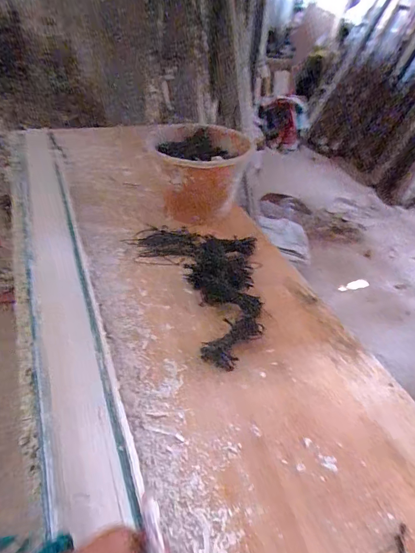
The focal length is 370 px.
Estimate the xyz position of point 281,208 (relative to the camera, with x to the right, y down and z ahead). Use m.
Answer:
(0.458, -0.420, 2.251)

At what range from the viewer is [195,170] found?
873 mm

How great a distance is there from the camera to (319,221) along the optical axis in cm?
254.0

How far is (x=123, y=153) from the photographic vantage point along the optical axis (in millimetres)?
1192

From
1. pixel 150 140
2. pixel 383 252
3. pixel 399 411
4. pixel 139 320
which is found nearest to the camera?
pixel 399 411

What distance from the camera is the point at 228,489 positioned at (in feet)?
1.660

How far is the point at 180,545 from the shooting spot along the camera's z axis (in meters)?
0.450

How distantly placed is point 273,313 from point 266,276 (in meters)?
0.096

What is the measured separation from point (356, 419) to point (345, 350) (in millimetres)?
140

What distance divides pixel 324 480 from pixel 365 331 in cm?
143.3

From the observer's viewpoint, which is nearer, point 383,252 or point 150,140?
point 150,140

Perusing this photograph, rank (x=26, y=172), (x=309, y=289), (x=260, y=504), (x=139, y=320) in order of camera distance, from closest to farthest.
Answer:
(x=260, y=504), (x=139, y=320), (x=309, y=289), (x=26, y=172)

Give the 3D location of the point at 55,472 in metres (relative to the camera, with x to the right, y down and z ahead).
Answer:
(-0.185, 0.237, 0.449)

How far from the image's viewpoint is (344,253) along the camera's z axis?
7.649 feet

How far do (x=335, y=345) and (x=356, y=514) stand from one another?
29.0cm

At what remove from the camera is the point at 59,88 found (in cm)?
115.2

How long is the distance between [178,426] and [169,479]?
0.076 m

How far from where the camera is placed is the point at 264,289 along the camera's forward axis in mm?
782

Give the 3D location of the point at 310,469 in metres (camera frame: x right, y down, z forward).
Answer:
(0.148, 0.277, 0.530)

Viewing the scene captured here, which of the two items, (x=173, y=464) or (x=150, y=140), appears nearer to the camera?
(x=173, y=464)

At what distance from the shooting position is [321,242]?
2.420 metres

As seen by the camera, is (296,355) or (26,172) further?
(26,172)

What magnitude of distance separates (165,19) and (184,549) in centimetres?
137.8
